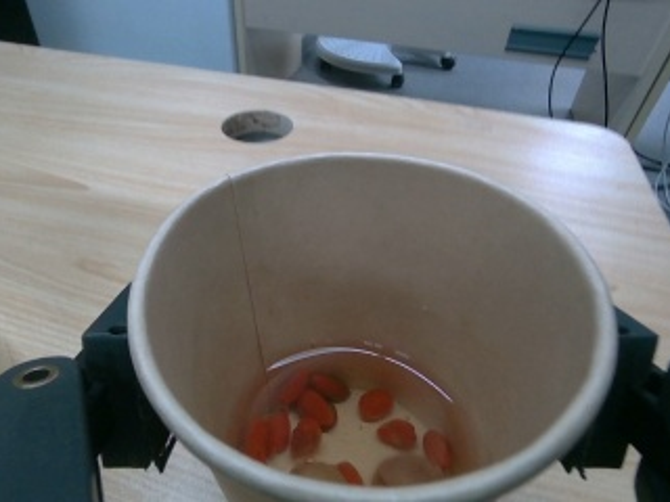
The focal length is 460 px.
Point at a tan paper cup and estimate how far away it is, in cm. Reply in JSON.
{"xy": [333, 249], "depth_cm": 11.5}
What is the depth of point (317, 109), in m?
0.34
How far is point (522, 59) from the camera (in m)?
1.25
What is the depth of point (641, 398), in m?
0.07
